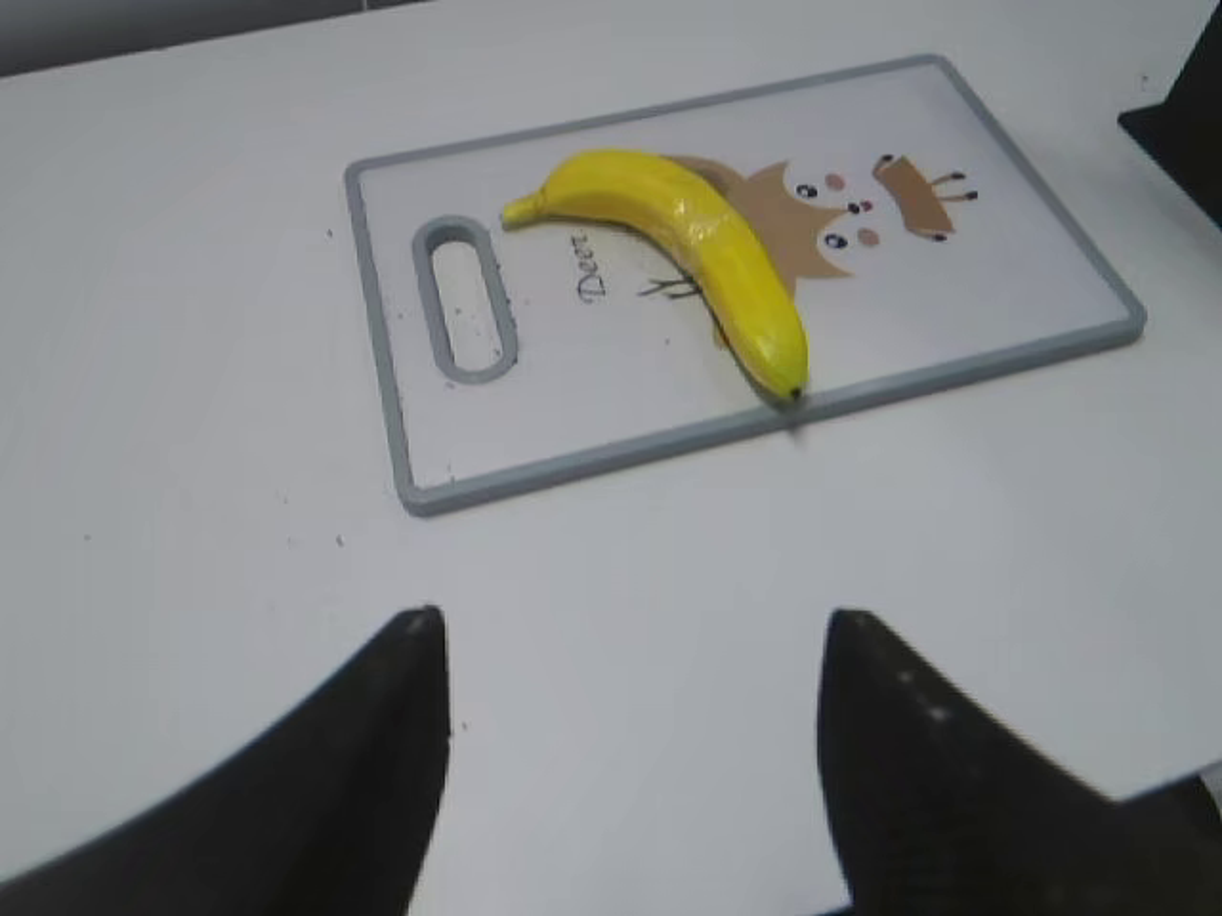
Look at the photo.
Q1. What is the camera-relative position of the banana, in centimeters, with the axes x forward, y left, z up?
A1. (46.1, -1.5, 11.4)

